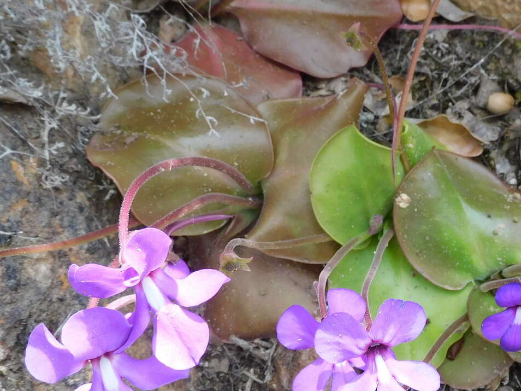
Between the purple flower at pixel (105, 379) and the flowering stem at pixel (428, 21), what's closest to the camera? purple flower
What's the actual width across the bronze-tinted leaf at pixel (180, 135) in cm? 5.1
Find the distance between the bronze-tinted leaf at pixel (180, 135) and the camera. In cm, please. 25.4
